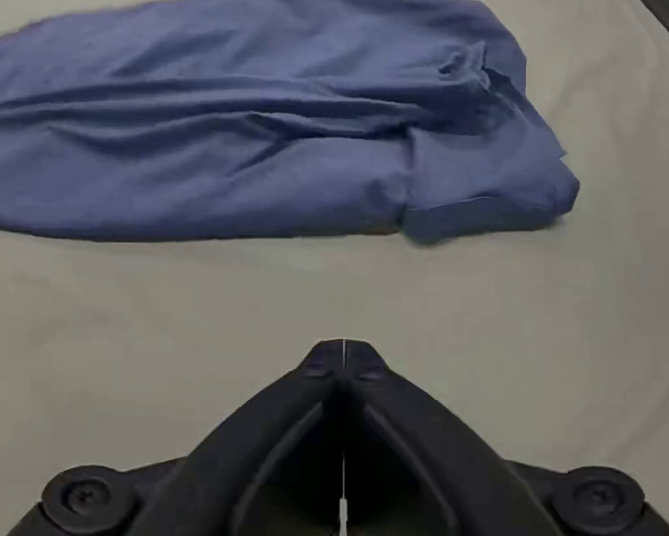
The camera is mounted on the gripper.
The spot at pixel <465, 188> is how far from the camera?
About 20.1 centimeters.
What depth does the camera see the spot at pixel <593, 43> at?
About 28.8 centimeters.
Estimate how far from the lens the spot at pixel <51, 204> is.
About 21.2 centimeters.
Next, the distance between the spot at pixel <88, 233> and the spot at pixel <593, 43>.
About 50.3 centimeters.
